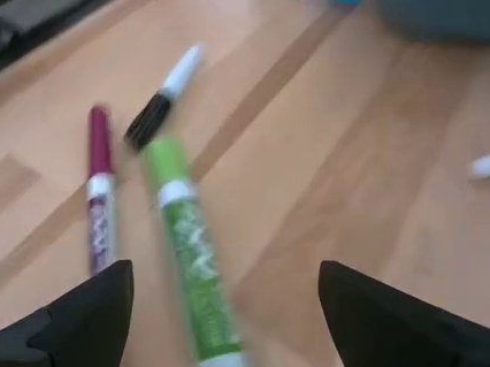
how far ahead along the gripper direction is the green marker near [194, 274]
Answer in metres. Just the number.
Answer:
0.025
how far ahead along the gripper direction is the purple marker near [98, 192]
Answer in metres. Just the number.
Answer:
0.065
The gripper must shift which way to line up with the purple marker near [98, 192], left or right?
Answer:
left
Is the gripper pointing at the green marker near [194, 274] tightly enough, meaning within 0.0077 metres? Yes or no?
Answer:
no
